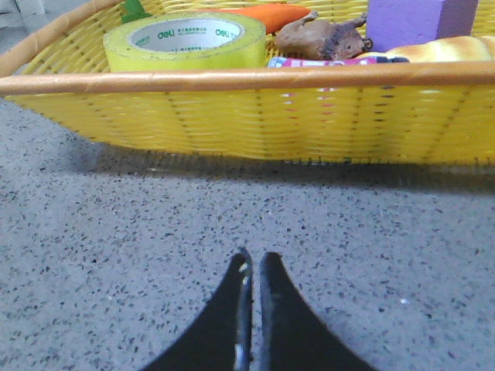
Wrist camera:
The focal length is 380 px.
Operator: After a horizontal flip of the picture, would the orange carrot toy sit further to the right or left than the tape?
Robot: Left
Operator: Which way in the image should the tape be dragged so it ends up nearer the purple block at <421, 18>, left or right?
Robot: Right
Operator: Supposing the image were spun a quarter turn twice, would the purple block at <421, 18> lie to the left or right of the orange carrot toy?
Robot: Left
